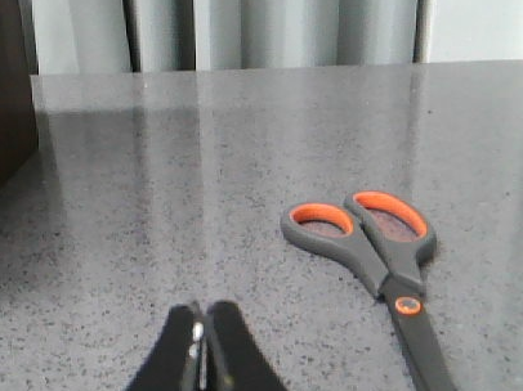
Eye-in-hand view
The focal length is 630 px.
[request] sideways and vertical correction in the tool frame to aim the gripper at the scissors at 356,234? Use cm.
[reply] 7.9 cm right; 7.3 cm down.
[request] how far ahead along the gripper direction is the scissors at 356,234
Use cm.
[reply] 19.8 cm.
